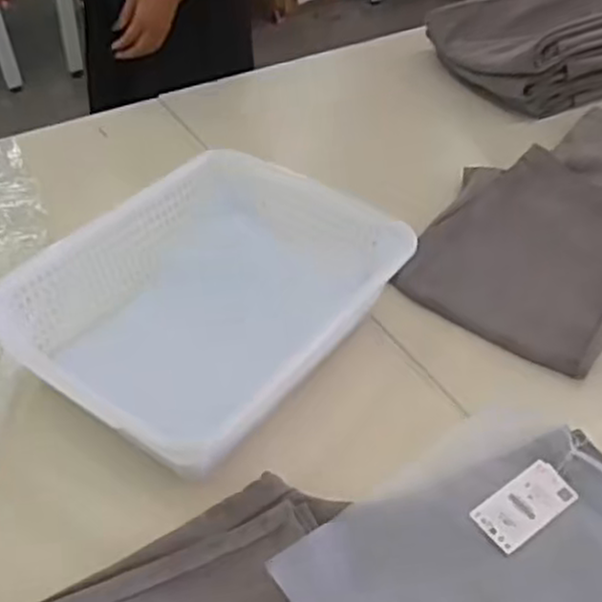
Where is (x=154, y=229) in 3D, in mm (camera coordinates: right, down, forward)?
(-182, -86, 941)

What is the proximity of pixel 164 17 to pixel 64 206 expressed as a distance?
1.172ft

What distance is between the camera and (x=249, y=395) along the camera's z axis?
849 mm

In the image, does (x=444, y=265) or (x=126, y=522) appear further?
(x=444, y=265)

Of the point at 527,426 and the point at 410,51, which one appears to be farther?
the point at 410,51

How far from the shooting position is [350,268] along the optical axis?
0.932 m

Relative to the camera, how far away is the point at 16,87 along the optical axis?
2503 mm

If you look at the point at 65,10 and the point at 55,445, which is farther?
the point at 65,10

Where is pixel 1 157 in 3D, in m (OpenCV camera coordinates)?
(-0.461, -0.219, 1.172)

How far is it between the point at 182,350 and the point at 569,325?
470mm

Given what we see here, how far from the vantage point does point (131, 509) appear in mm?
744

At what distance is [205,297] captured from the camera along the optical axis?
929 millimetres

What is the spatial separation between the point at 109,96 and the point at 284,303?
801mm

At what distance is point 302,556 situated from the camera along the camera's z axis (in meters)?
0.696

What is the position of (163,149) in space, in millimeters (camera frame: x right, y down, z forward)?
(-232, -253, 1296)

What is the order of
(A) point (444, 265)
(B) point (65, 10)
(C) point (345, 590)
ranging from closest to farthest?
(C) point (345, 590) < (A) point (444, 265) < (B) point (65, 10)

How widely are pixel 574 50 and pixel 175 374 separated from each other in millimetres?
880

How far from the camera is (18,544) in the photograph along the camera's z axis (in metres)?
0.720

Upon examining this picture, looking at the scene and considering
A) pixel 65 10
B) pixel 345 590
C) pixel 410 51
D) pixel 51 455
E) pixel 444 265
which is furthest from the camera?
pixel 65 10

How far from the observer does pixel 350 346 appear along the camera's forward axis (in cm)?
92.3

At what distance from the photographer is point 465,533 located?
735 mm

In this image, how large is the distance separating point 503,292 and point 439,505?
331 mm

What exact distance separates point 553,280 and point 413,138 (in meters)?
1.098
